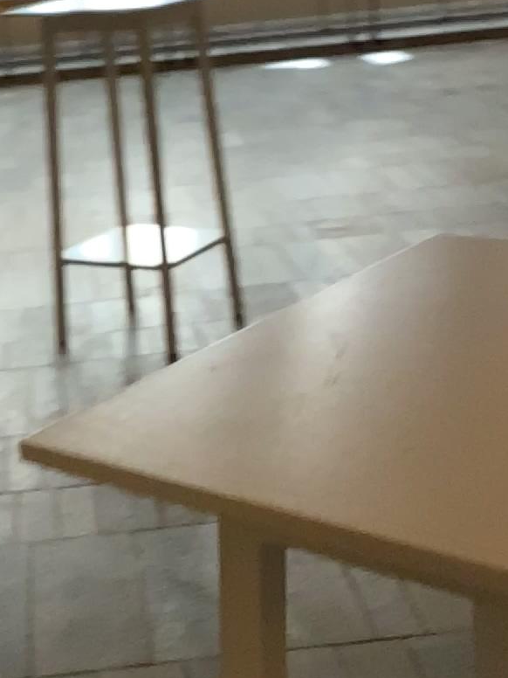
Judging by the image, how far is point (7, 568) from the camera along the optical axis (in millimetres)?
3312

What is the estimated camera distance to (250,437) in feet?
3.09

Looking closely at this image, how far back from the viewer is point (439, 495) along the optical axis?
84 centimetres

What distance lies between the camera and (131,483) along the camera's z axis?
3.05 feet

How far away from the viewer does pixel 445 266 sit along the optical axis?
1281 millimetres

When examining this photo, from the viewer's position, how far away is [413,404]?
97cm
